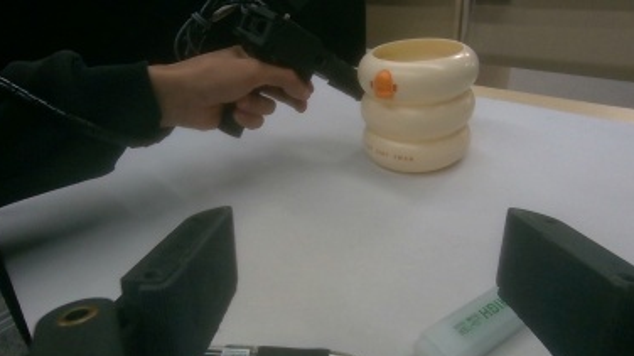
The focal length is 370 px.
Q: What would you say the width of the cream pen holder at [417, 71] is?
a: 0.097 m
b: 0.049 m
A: a
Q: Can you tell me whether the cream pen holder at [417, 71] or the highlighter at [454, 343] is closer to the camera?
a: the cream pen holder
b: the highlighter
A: b
